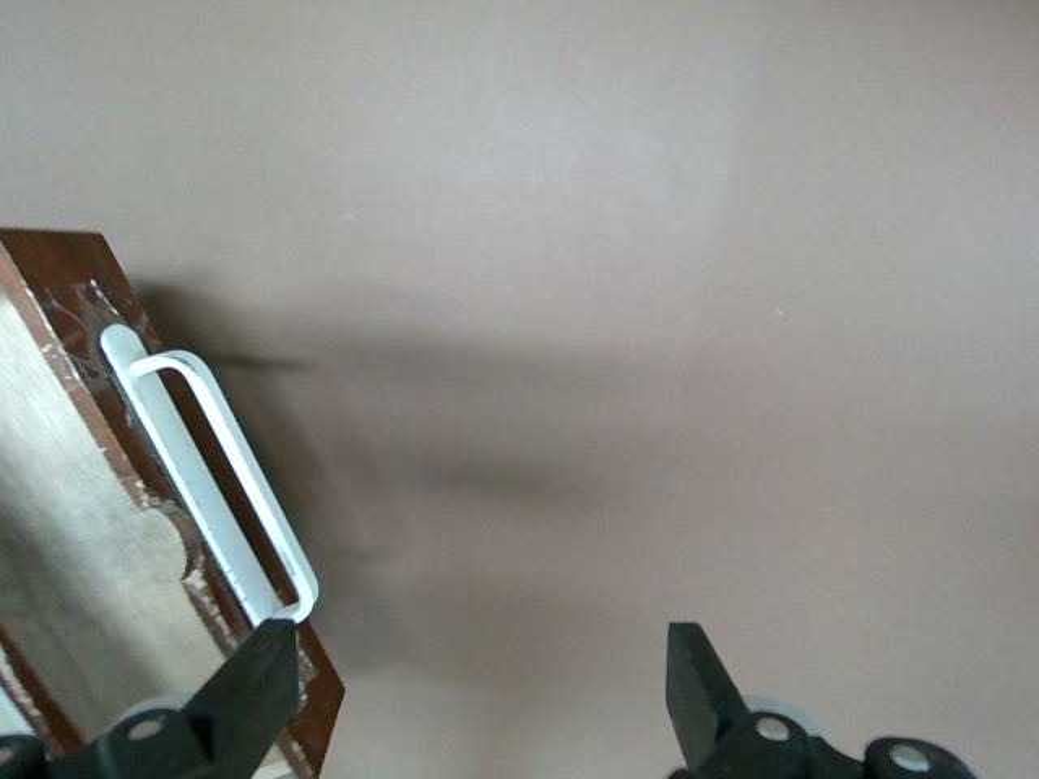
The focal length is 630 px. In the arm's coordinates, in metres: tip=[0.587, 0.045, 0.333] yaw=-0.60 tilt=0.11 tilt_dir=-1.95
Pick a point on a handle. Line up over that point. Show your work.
Handle: pixel (210, 489)
Where the gripper would land: (495, 344)
Error right in the picture ~ -0.161 m
Error up in the picture ~ -0.050 m
Picture right, in the arm's axes = (cos(yaw), sin(yaw)) = (cos(-0.60), sin(-0.60)) = (0.825, -0.565)
Picture up, in the arm's axes = (-sin(yaw), cos(yaw)) = (0.565, 0.825)
Move = error right * picture right + error up * picture up = -0.161 * (0.825, -0.565) + (-0.050) * (0.565, 0.825) = (-0.161, 0.050) m
New position = tip + move = (0.587, 0.045) + (-0.161, 0.050) = (0.426, 0.095) m
Distance to move = sqrt((-0.161)**2 + 0.050**2) = 0.169 m
Already lined up (within 0.02 m)? 0.169 >= 0.02, so no
